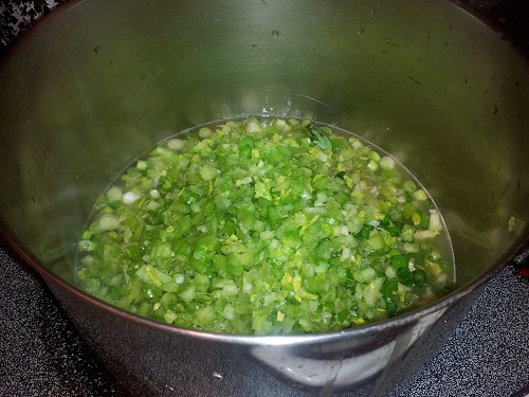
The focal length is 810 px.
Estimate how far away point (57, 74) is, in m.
0.539
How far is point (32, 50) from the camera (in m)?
0.509
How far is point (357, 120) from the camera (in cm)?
64.9
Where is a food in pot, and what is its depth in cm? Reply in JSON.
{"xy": [265, 232], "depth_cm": 54.1}
